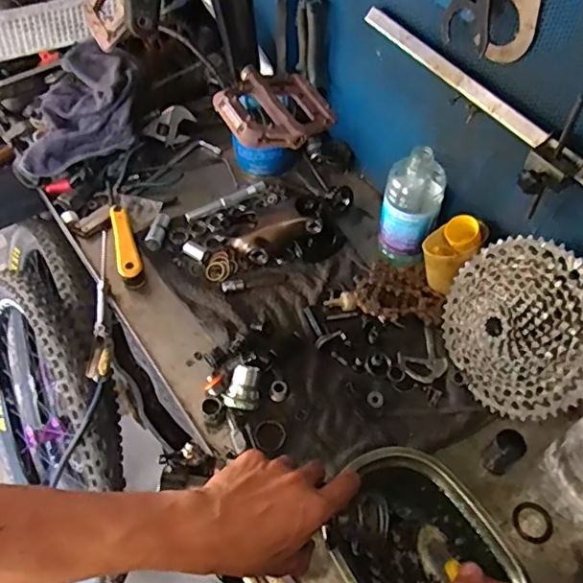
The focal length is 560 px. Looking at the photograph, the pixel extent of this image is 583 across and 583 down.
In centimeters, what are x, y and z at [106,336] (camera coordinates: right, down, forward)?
(-25.0, 6.0, 75.6)

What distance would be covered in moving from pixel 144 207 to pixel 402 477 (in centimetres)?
52.9

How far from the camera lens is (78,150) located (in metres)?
0.84

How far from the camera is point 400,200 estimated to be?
2.330 feet

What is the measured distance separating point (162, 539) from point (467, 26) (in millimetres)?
551

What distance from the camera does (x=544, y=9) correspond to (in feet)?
1.69

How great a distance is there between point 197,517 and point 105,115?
0.62 metres

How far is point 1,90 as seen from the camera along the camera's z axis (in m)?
0.88

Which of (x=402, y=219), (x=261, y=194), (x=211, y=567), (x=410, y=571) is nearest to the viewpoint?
(x=211, y=567)

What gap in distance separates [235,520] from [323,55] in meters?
0.65

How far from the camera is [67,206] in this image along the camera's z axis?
81.3 cm

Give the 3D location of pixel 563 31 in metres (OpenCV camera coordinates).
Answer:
(0.252, -0.241, 0.517)

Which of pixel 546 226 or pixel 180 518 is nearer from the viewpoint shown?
pixel 180 518

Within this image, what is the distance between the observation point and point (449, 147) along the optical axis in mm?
694

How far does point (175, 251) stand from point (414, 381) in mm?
373

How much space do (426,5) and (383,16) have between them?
2.54 inches

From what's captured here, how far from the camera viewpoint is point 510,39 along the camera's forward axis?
55.3cm

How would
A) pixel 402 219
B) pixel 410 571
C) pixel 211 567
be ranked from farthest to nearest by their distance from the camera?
1. pixel 402 219
2. pixel 410 571
3. pixel 211 567

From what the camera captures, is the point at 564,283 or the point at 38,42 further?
the point at 38,42

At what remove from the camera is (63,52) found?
36.13 inches

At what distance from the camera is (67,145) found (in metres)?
0.84

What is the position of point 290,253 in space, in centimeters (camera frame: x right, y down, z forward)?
(-0.2, -5.3, 78.9)

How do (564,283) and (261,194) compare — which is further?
(261,194)
